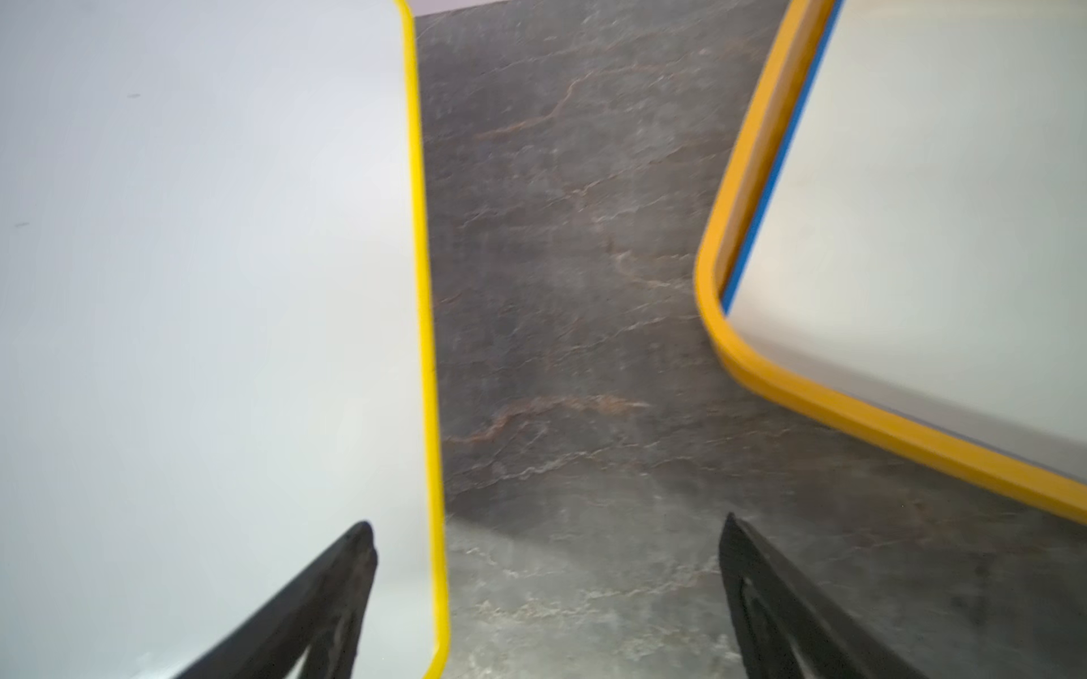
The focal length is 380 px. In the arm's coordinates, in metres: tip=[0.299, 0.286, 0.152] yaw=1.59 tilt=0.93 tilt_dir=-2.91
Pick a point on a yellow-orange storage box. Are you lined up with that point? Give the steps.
Yellow-orange storage box: pixel (765, 364)
Spot straight below the gripper: (613, 533)
Gap right in the picture ≈ 0.076 m
Gap up in the picture ≈ 0.064 m
Picture right, in the arm's axes = (cos(yaw), sin(yaw)) = (cos(1.59), sin(1.59)) = (-0.019, 1.000)
Picture up, in the arm's axes = (-sin(yaw), cos(yaw)) = (-1.000, -0.019)
Move = gap right × picture right + gap up × picture up = 0.076 × (-0.019, 1.000) + 0.064 × (-1.000, -0.019) = (-0.065, 0.075) m
Target = tip + move = (0.299, 0.286) + (-0.065, 0.075) = (0.234, 0.361) m
Distance to move = √((-0.065)² + 0.075²) = 0.099 m
Lined up (within 0.02 m)? 0.099 ≥ 0.02, so no
